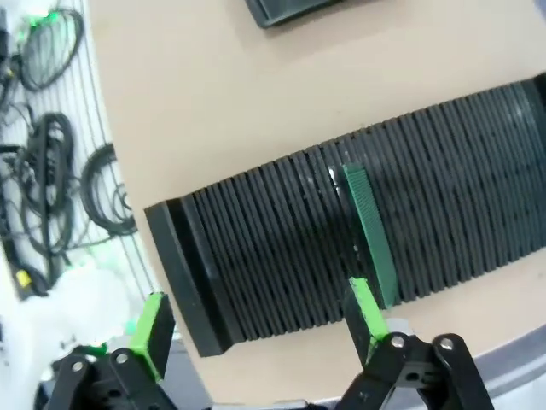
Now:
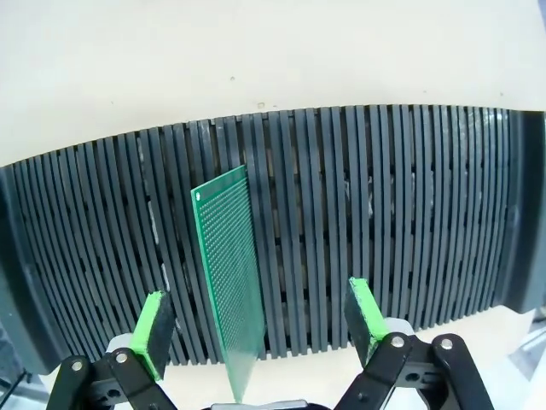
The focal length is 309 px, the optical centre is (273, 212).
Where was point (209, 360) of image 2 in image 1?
hidden
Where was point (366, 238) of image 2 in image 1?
[452, 198]
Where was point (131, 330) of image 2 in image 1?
[297, 301]
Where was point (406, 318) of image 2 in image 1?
[497, 257]
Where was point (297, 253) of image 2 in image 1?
[408, 216]
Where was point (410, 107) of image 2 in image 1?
[457, 103]
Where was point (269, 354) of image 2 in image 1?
[402, 300]
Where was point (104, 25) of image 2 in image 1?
[243, 92]
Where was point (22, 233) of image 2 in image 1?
[204, 242]
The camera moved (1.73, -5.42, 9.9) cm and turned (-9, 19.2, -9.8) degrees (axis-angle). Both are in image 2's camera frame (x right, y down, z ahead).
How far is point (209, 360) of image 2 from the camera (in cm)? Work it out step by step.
Match in image 1: hidden, so can't triangulate
Depth ≈ 22.3 cm
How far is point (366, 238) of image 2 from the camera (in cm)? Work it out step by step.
Match in image 1: (452, 198)
Lens distortion: too large to triangulate
Depth ≈ 19.9 cm
